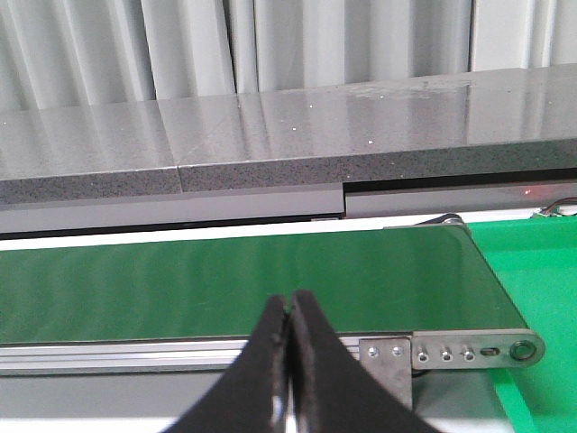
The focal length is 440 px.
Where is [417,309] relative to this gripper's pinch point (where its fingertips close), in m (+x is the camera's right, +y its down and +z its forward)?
(0.090, 0.041, 0.197)

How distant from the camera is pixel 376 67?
3.905ft

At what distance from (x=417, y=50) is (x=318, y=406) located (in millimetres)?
1211

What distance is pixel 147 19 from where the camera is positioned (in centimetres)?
114.4

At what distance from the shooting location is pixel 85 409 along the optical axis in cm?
35.4

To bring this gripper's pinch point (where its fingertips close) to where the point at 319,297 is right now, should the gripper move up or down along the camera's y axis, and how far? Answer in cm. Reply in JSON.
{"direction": "down", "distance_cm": 3.8}

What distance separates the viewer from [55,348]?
0.320 metres

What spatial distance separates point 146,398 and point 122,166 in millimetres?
365

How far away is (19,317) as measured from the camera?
35.6 centimetres

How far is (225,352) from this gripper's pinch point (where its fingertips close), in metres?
0.210

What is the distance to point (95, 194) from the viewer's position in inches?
24.62

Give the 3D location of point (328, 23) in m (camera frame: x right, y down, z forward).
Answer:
(0.108, -0.459, 1.121)

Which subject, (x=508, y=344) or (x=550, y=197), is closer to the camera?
(x=508, y=344)

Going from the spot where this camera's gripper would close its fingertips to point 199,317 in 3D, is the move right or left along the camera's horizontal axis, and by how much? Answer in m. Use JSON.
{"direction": "left", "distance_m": 0.067}

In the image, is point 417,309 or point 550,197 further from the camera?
point 550,197

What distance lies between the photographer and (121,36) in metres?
1.163

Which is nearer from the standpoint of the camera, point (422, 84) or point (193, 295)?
point (193, 295)

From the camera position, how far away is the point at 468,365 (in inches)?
11.41

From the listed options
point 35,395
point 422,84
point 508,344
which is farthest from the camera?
point 422,84

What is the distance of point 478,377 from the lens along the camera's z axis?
0.343 meters

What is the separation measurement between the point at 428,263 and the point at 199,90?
0.983 m

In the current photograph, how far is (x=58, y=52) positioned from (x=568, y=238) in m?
1.276

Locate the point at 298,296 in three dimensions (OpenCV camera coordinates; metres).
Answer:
(0.003, 0.023, 0.112)

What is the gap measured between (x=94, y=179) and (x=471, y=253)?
49.0cm

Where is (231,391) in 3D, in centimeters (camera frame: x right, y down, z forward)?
(-0.9, 3.0, 7.1)

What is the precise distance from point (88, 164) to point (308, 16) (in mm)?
737

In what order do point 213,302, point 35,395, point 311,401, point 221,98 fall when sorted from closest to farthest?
point 311,401 → point 213,302 → point 35,395 → point 221,98
